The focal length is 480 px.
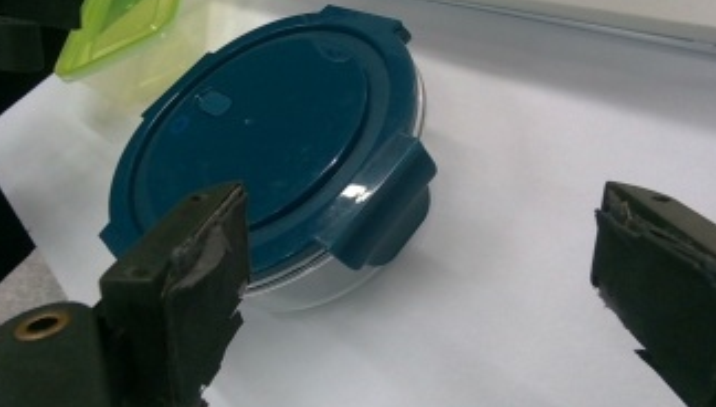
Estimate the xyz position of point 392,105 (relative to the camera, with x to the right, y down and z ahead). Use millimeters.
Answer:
(13, -38, 182)

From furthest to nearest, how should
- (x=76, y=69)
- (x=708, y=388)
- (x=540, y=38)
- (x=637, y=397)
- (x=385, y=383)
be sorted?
1. (x=76, y=69)
2. (x=540, y=38)
3. (x=385, y=383)
4. (x=637, y=397)
5. (x=708, y=388)

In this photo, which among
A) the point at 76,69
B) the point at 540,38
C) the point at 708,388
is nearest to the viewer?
the point at 708,388

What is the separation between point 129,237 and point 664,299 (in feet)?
0.620

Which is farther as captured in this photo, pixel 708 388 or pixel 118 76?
pixel 118 76

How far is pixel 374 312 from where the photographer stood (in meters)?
0.218

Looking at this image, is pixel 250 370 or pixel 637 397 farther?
pixel 250 370

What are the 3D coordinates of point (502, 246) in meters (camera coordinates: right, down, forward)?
(0.064, 0.019, 0.211)

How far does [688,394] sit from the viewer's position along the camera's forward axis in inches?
2.82

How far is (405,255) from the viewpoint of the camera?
227mm

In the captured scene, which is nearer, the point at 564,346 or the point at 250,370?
the point at 564,346

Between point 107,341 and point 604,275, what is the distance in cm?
8.5

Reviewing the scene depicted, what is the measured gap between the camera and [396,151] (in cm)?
16.7

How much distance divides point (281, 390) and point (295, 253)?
0.280 ft

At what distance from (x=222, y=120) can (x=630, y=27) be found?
8.16 inches

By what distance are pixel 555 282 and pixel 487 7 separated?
18.2cm

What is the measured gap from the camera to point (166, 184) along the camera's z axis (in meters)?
0.207

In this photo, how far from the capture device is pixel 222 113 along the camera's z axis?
0.219 metres

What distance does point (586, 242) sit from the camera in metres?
0.197

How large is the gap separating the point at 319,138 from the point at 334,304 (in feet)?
0.278

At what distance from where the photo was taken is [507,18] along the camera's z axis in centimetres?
28.5

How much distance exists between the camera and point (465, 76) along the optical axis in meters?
0.273

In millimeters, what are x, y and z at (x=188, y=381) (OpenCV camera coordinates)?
(-25, 27, 75)
